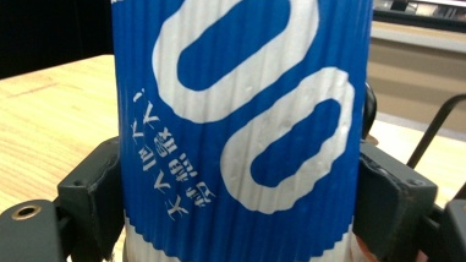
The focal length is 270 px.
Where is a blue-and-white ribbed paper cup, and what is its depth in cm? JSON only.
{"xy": [241, 59], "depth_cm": 4.6}
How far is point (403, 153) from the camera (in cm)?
35.9
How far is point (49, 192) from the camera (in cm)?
23.2
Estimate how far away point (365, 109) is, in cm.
14.2
